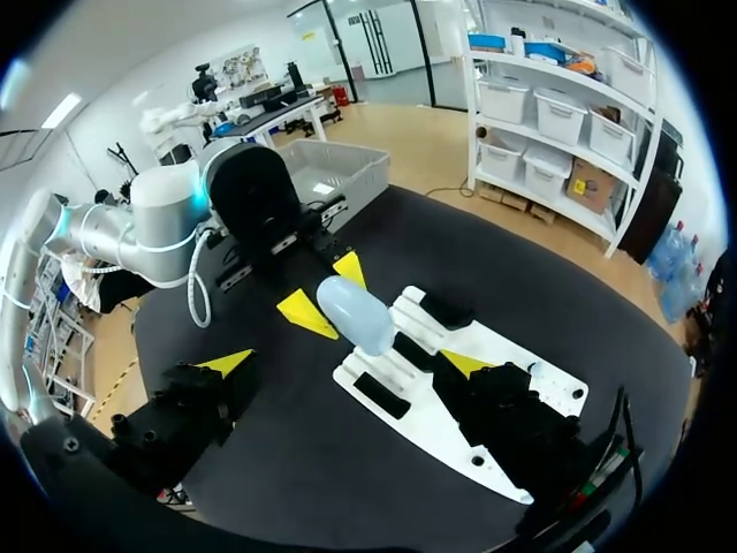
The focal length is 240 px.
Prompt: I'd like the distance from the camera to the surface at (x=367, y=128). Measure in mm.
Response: 2685 mm

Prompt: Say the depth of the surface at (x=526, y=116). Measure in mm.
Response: 926 mm

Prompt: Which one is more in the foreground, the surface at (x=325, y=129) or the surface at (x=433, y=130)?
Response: the surface at (x=433, y=130)

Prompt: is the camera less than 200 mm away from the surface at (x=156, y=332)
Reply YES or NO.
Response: NO

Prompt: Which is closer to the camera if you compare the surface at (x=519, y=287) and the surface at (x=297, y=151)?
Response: the surface at (x=519, y=287)

